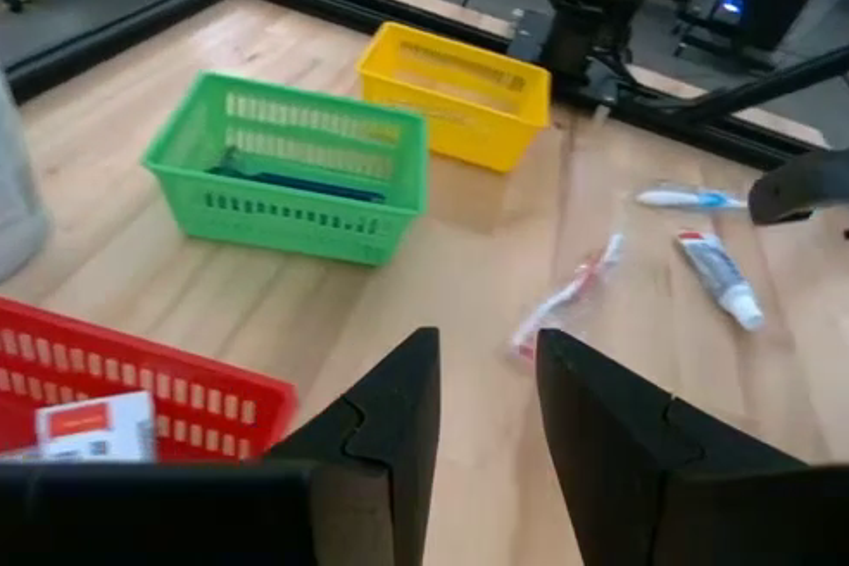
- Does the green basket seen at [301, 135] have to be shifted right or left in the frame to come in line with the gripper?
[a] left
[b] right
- b
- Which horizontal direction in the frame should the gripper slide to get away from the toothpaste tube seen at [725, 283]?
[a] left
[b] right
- a
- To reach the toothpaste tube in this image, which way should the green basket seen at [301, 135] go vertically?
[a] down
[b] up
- a
